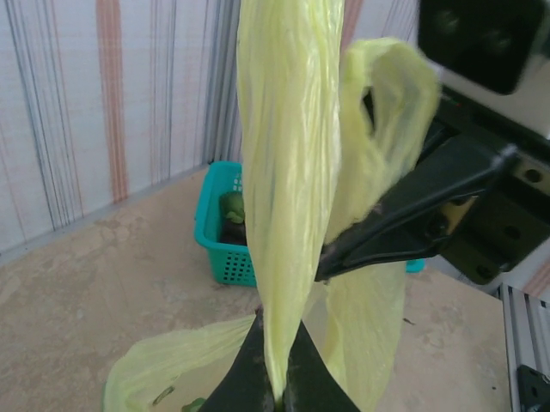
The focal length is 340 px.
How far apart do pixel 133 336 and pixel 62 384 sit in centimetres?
8.9

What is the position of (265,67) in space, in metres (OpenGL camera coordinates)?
(-0.001, 0.030, -0.074)

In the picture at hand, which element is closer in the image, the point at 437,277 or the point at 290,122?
the point at 290,122

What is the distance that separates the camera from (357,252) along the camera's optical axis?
137 mm

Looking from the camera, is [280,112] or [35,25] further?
[35,25]

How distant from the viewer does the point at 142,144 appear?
0.692 metres

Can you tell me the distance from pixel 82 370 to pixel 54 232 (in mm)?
292

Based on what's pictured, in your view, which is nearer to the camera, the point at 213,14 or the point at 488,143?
the point at 488,143

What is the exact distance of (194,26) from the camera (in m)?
0.681

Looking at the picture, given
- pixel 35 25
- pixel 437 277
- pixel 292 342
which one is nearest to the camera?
pixel 292 342

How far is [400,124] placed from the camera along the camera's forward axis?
0.403 feet

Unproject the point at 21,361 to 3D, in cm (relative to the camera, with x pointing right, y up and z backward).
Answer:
(-28.7, -18.1, -38.0)

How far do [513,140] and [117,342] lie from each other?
45.8cm

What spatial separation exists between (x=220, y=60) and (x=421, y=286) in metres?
0.650

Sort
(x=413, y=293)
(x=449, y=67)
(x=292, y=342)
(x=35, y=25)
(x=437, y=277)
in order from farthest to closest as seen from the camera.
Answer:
(x=437, y=277) → (x=413, y=293) → (x=35, y=25) → (x=449, y=67) → (x=292, y=342)

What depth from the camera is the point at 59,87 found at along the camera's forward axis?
1.646 feet

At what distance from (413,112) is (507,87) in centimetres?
3.2

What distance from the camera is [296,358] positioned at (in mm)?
67

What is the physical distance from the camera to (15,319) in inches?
16.53

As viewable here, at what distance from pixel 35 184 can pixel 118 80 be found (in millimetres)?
221

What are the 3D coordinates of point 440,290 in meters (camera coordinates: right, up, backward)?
(0.320, -0.164, -0.630)

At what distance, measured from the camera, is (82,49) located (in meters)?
0.510

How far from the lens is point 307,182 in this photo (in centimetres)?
7.3
